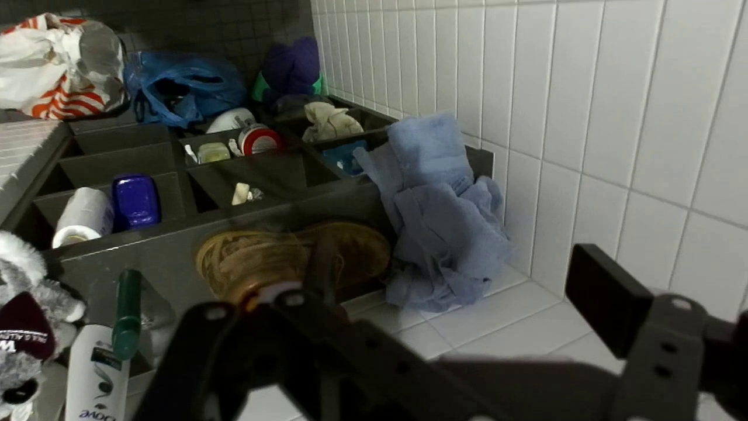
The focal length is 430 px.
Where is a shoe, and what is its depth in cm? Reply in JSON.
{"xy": [248, 261], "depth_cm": 52.1}
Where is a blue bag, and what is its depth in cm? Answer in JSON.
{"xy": [185, 85], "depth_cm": 112.9}
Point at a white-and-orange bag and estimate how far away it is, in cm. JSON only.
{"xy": [61, 51], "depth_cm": 91.0}
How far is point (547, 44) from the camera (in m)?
0.602
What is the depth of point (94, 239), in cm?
58.0
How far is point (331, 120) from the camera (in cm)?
113.1
